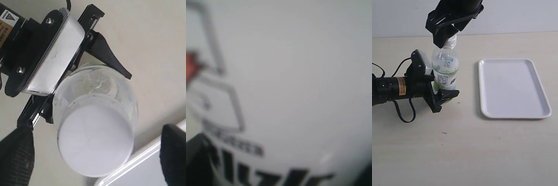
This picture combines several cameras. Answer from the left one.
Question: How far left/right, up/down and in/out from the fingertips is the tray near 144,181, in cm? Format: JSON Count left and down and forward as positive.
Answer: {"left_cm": -6.9, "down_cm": 18.1, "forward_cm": 16.0}

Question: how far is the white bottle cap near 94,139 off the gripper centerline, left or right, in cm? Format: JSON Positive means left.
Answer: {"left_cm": 0.2}

